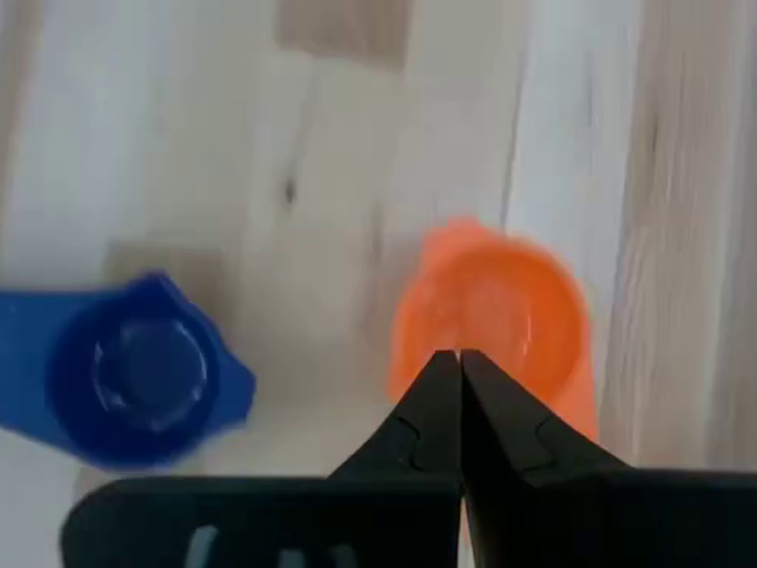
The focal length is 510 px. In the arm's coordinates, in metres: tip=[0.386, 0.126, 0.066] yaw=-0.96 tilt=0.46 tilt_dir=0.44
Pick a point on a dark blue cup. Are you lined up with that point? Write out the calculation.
Dark blue cup: at (130, 376)
Where the gripper would land: (415, 358)
Gap right in the picture ≈ -0.092 m
Gap up in the picture ≈ -0.005 m
Picture right, in the arm's axes = (cos(yaw), sin(yaw)) = (cos(-0.96), sin(-0.96)) = (0.574, -0.819)
Picture up, in the arm's axes = (-sin(yaw), cos(yaw)) = (0.819, 0.574)
Move = gap right * picture right + gap up * picture up = -0.092 * (0.574, -0.819) + (-0.005) * (0.819, 0.574) = (-0.057, 0.072) m
Goal = tip + move = (0.386, 0.126) + (-0.057, 0.072) = (0.329, 0.198) m
Length of the move = sqrt((-0.057)^2 + 0.072^2) = 0.092 m
Lined up (within 0.02 m)? 0.092 >= 0.02, so no
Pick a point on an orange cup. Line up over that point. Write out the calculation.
Orange cup: at (492, 328)
Where the gripper would land: (415, 358)
Gap right in the picture ≈ 0.026 m
Gap up in the picture ≈ 0.010 m
Picture right, in the arm's axes = (cos(yaw), sin(yaw)) = (cos(-0.96), sin(-0.96)) = (0.574, -0.819)
Picture up, in the arm's axes = (-sin(yaw), cos(yaw)) = (0.819, 0.574)
Move = gap right * picture right + gap up * picture up = 0.026 * (0.574, -0.819) + 0.010 * (0.819, 0.574) = (0.023, -0.016) m
Goal = tip + move = (0.386, 0.126) + (0.023, -0.016) = (0.409, 0.110) m
Length of the move = sqrt(0.023^2 + (-0.016)^2) = 0.028 m
Lined up to begin with (within 0.02 m)? 0.028 >= 0.02, so no
